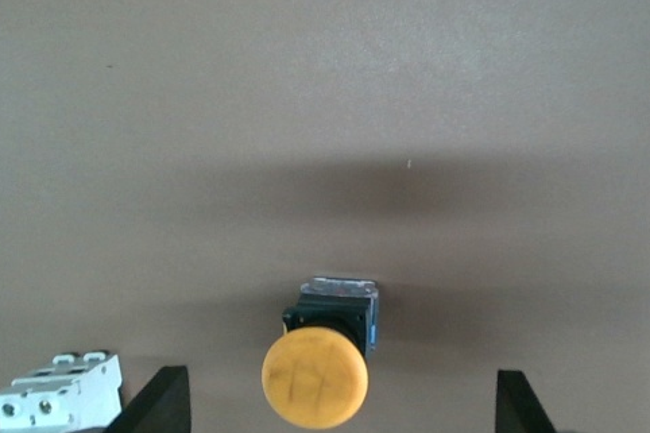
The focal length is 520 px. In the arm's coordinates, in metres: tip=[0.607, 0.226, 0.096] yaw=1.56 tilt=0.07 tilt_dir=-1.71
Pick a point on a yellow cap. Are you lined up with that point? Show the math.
Yellow cap: pixel (314, 370)
Spot straight below the gripper: (357, 348)
Offset right in the picture ≈ -0.015 m
Offset up in the picture ≈ -0.006 m
Picture right, in the arm's axes = (cos(yaw), sin(yaw)) = (cos(1.56), sin(1.56)) = (0.011, 1.000)
Picture up, in the arm's axes = (-sin(yaw), cos(yaw)) = (-1.000, 0.011)
Move = offset right · picture right + offset up · picture up = -0.015 · (0.011, 1.000) + (-0.006) · (-1.000, 0.011) = (0.006, -0.015) m
Target = tip + move = (0.607, 0.226) + (0.006, -0.015) = (0.613, 0.211) m
Distance to move = √(0.006² + (-0.015)²) = 0.016 m
Lined up (within 0.02 m)? 0.016 < 0.02, so yes
